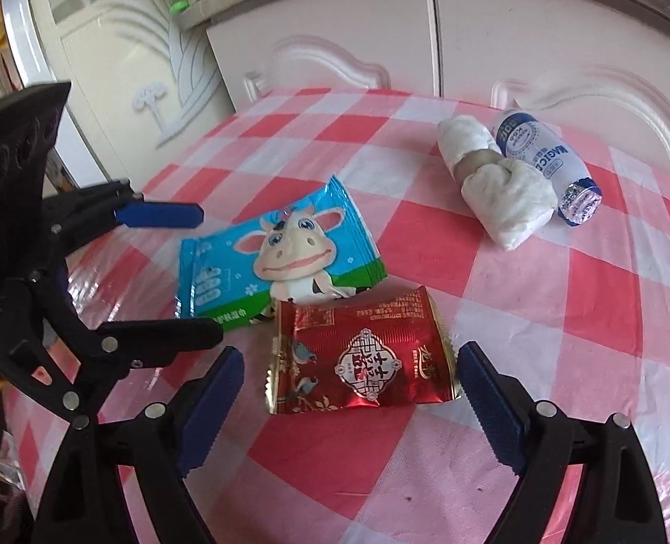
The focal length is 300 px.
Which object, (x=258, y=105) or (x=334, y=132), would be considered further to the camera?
(x=258, y=105)

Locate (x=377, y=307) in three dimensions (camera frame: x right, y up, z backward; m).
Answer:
(0.018, -0.015, -0.124)

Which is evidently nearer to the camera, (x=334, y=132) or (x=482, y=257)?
(x=482, y=257)

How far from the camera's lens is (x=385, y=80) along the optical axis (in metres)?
0.302

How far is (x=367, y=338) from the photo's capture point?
11.6 centimetres

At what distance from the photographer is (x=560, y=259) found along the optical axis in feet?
0.431

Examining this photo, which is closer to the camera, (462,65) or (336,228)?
(336,228)

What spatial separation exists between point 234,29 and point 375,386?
518 millimetres

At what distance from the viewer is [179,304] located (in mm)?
157

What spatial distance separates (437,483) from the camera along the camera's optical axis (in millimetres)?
90

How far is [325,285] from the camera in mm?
142

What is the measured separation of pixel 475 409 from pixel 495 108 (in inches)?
11.72

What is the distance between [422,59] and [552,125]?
0.507ft

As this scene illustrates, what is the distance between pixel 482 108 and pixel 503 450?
300 millimetres

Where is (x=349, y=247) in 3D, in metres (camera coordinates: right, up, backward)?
(0.008, 0.013, -0.155)

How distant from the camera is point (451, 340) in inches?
4.89

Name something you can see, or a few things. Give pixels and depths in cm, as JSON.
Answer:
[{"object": "white wad", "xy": [498, 191], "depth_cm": 13.0}, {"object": "red-checked tablecloth", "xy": [597, 320], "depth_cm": 10.6}, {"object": "red foil wrapper", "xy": [362, 356], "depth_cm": 11.4}, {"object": "small bottle", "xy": [546, 167], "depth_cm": 13.0}]

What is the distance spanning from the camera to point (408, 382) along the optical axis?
0.109m
